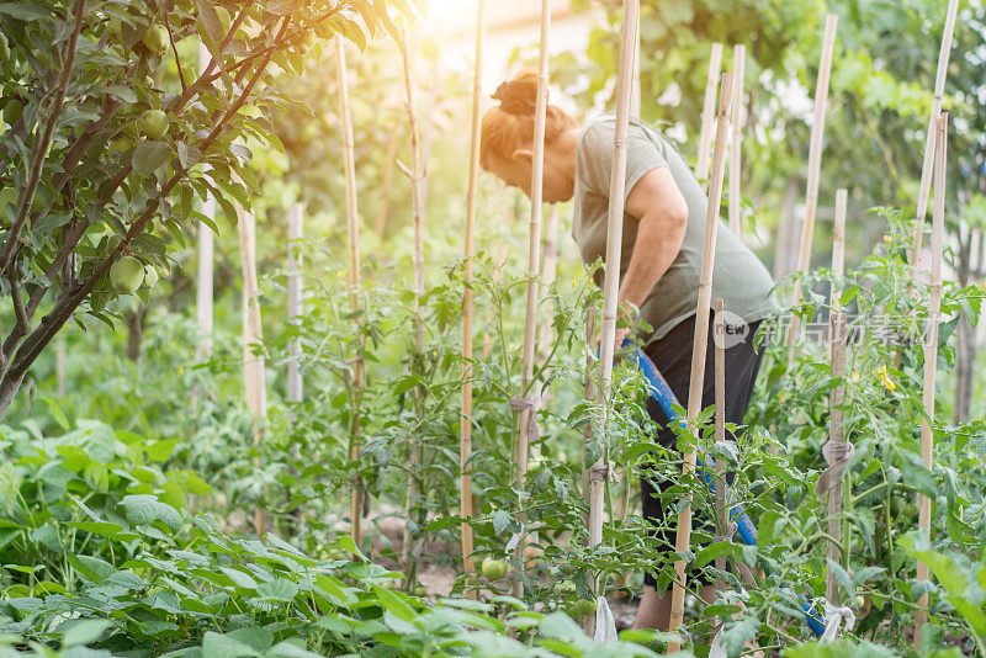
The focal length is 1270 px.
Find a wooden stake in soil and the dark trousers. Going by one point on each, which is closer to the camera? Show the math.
Wooden stake in soil: at (703, 344), depth ≈ 263.6 cm
Dark trousers: at (679, 385), depth ≈ 322.0 cm
Compare the depths: 263.6 < 322.0
Answer: wooden stake in soil
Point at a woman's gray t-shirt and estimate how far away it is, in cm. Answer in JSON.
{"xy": [685, 266], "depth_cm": 316.5}
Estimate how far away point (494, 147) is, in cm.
333.5
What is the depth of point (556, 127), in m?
3.275
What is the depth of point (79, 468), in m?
3.227
